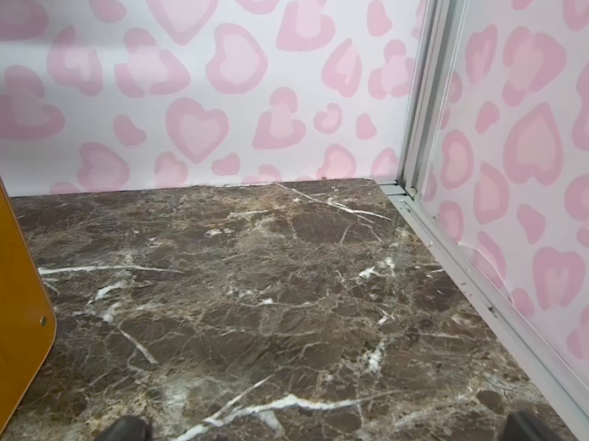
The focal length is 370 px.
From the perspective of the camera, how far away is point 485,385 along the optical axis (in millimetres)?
243

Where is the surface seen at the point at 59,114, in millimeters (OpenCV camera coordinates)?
(-264, -111, 439)

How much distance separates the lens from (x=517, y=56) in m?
0.358

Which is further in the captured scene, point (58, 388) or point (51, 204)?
point (51, 204)

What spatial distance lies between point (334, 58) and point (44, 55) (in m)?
0.319

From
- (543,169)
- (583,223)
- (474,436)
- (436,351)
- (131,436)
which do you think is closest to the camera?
(131,436)

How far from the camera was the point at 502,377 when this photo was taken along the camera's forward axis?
24.9 centimetres

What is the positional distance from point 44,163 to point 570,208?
0.560 metres

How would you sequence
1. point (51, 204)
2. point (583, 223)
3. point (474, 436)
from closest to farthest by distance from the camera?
point (474, 436), point (583, 223), point (51, 204)

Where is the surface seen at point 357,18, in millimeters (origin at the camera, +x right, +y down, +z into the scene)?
(78, -227, 446)

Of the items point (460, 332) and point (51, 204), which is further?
point (51, 204)

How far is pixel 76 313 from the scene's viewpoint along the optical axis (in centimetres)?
29.0

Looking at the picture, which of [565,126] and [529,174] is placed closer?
[565,126]

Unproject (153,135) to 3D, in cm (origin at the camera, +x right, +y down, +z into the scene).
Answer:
(-17.0, -9.6, 46.7)

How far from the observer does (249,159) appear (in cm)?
50.4

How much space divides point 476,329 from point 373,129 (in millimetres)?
308

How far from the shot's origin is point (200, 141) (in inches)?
18.91

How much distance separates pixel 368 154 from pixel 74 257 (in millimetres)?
377

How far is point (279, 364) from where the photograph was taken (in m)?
0.255

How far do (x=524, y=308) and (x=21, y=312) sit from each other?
0.423m

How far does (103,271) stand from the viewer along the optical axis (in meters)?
0.331

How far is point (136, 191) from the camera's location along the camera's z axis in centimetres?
44.7

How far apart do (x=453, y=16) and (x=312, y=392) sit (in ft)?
1.382
